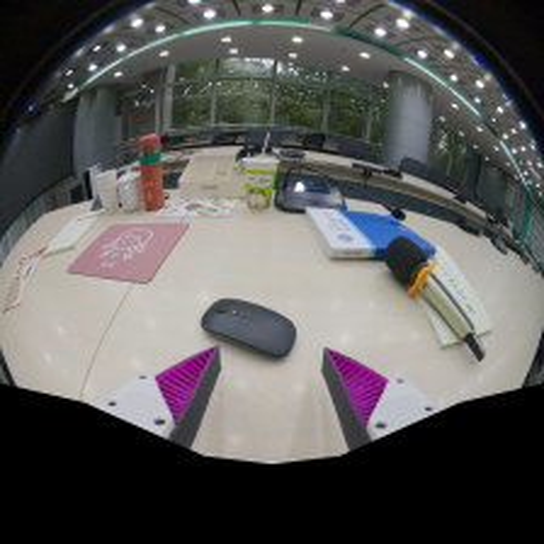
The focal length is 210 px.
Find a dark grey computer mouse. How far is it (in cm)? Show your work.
Pixel: (246, 326)
Edge pixels: (208, 308), (292, 342)
Span in pixels = √((292 - 208)² + (342 - 308)²) = 91 px
Real span ≈ 10.4 cm
Distance from the camera = focal length × real span / span in pixels = 210 × 10.4 / 91 = 24.0 cm
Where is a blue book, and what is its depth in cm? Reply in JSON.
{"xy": [358, 231], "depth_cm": 42.5}
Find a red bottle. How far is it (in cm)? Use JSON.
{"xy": [151, 171], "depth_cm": 46.0}
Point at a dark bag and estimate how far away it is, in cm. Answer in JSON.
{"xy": [307, 190], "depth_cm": 57.4}
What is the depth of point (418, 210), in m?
3.00
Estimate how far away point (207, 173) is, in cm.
60.8
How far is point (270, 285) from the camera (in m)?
0.31
